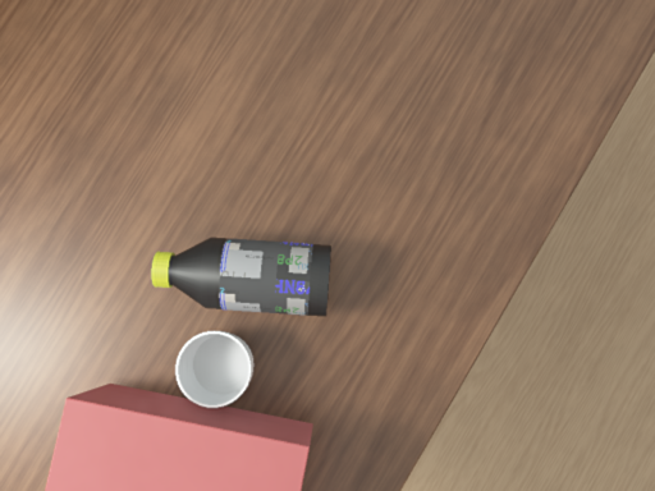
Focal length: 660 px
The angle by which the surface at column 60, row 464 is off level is 0 degrees.
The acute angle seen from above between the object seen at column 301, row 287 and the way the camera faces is 82 degrees.
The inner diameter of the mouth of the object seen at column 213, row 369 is 0.057 m.
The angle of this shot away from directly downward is 6 degrees.
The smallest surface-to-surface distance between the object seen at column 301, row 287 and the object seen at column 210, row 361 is 0.018 m.
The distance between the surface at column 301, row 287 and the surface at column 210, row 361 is 0.116 m.
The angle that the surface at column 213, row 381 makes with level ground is 0 degrees.
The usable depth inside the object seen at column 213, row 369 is 0.044 m.
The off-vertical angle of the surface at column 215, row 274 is 86 degrees.
